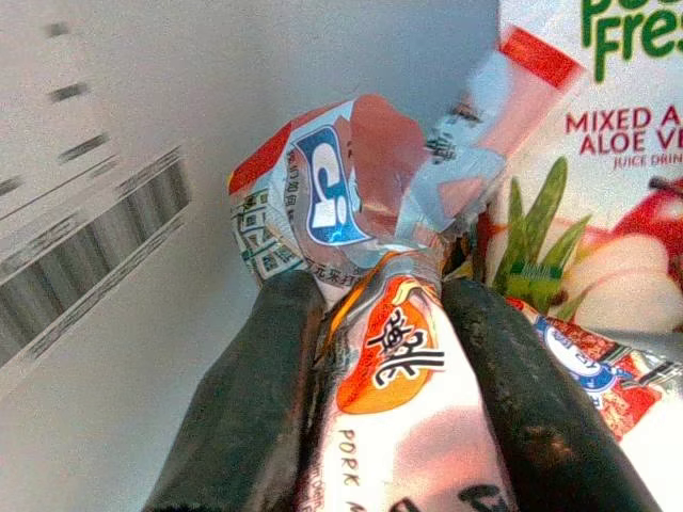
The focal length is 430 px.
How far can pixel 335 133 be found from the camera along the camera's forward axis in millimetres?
98

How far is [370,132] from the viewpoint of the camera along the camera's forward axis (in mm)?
100

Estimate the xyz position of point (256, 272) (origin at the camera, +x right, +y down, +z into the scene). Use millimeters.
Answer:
(-20, 5, 100)

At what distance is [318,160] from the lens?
97mm

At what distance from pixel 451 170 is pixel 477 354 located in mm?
51

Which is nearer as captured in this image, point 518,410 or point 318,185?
point 518,410

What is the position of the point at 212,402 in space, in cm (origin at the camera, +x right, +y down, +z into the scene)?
(-1.8, 2.1, 6.1)

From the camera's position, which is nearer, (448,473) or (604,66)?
(448,473)

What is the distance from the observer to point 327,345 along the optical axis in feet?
0.246

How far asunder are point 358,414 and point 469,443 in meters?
0.015

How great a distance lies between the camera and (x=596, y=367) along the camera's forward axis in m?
0.097

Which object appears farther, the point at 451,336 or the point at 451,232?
the point at 451,232

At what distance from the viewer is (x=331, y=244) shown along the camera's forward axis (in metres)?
0.094

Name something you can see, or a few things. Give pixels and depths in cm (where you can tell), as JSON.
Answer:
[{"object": "juice carton", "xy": [598, 161]}, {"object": "crinkled snack packet", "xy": [394, 364], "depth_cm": 6.4}]

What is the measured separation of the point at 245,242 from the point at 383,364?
0.167 feet

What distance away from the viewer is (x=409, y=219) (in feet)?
0.326

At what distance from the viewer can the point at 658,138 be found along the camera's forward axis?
103mm

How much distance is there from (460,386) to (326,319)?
0.098ft
